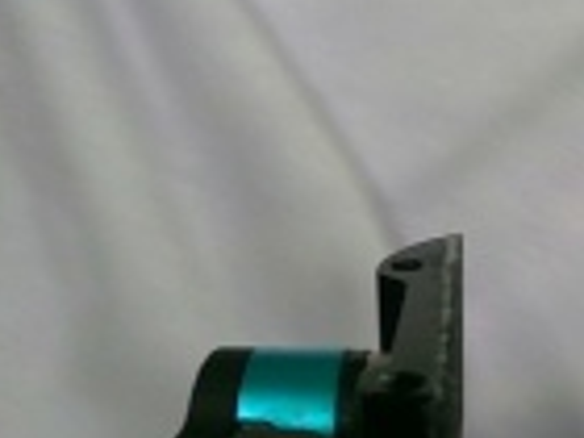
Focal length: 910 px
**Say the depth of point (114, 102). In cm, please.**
Around 21.3 centimeters.

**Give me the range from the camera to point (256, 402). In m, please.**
Around 0.082 meters.

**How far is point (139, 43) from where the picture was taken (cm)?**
Around 22.3 centimeters.

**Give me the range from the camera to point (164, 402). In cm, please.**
Around 16.3 centimeters.

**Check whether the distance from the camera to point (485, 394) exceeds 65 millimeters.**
Yep.

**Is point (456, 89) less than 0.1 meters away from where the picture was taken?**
Nope.

